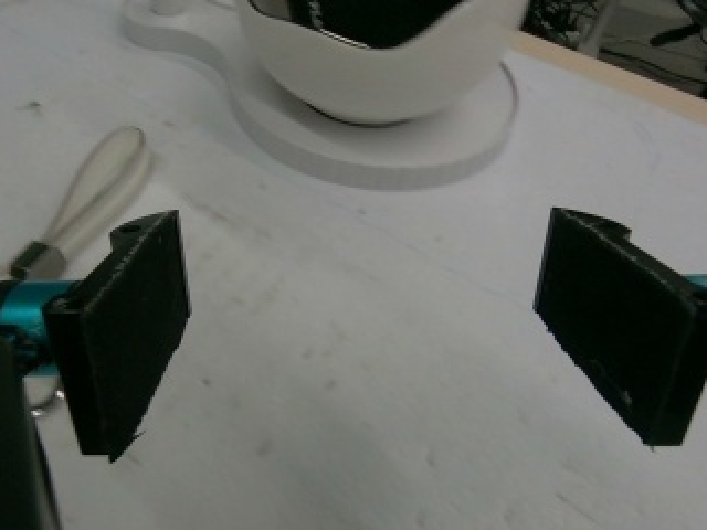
[request] The bowl at pixel (376, 67) closer than point (540, 82)?
[reply] yes
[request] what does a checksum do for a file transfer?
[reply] It lets you check whether the data got corrupted or changed along the way.
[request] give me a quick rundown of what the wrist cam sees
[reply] Two black gripper jaws are open over a scuffed white tabletop, with nothing between them. Behind them a white bowl-like container with something black in it sits on a white base. There's a pale looped strap on the left and some dark clutter past the table edge at the top right.
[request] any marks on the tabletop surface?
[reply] Yes, it has small dark specks, smudges and faint scuffs.
[request] Which lies at the greater depth: point (604, 414) or point (186, 191)?
[reply] point (186, 191)
